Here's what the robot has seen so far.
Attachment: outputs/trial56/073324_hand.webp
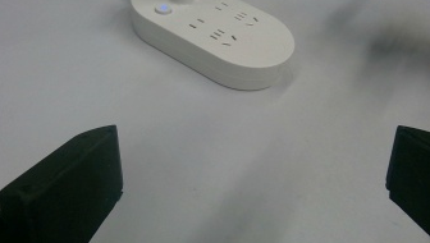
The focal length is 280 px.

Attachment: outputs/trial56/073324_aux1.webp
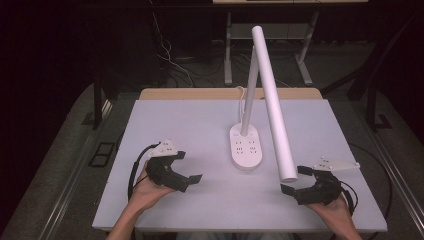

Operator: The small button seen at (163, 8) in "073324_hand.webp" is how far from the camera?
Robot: Roughly 10.6 inches from the viewpoint.
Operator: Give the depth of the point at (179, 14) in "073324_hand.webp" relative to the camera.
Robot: Roughly 10.7 inches.
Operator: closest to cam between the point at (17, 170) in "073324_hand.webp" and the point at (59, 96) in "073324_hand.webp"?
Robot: The point at (17, 170) in "073324_hand.webp" is the nearer one.
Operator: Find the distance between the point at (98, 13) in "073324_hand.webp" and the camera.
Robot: Roughly 12.1 inches.
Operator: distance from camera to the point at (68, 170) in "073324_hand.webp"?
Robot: Roughly 2.6 inches from the viewpoint.
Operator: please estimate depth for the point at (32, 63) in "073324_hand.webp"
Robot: Around 9.9 inches.
